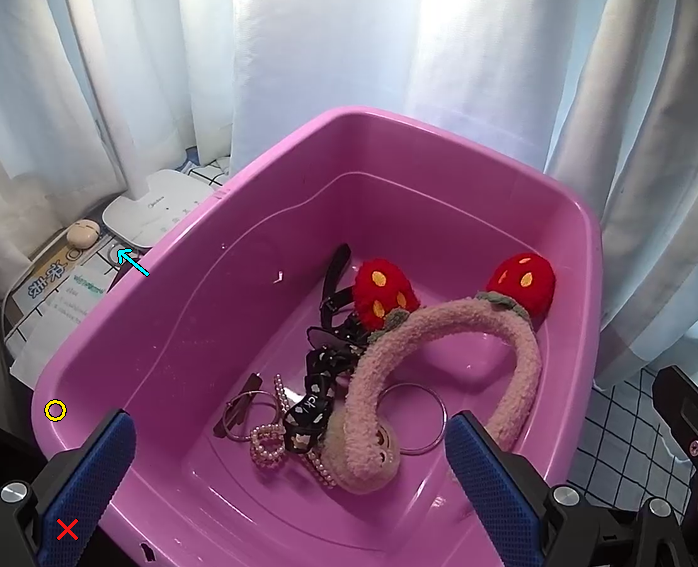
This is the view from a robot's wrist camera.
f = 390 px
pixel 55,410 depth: 5.7 inches
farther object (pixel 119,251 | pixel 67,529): Pixel 119,251
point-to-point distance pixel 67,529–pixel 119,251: 18.7 inches
